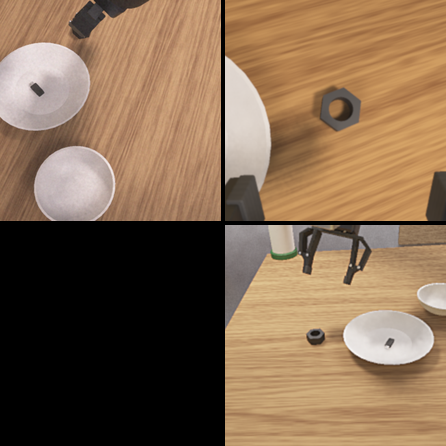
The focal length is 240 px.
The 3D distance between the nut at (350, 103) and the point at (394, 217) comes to 111 mm.
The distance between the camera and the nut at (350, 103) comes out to 207 mm.
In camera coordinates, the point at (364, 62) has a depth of 227 mm.
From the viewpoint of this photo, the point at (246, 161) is 192 mm away.
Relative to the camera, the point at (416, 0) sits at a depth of 240 mm.
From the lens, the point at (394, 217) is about 214 mm away.
